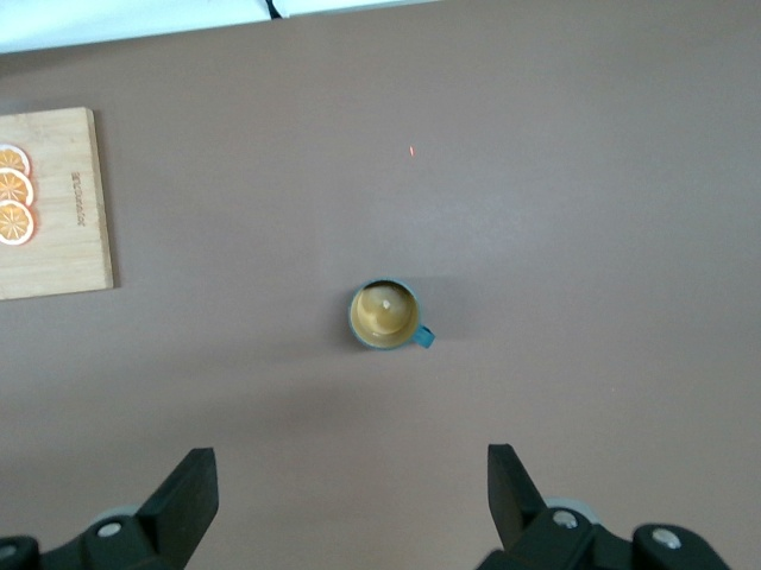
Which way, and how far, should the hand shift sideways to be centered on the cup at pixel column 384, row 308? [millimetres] 16mm to the right
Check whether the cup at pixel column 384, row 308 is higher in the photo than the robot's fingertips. yes
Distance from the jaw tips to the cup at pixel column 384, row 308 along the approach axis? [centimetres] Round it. 44cm
